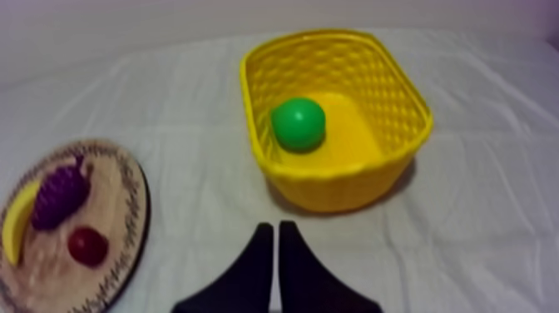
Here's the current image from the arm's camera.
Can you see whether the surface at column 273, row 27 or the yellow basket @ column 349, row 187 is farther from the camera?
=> the surface at column 273, row 27
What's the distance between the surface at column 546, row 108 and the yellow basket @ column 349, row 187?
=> around 43.5 cm
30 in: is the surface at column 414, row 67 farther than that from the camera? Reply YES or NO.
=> NO
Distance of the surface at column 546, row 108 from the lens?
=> around 43.1 cm
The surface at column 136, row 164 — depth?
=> around 40.4 cm
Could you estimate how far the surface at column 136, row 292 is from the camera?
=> around 31.7 cm
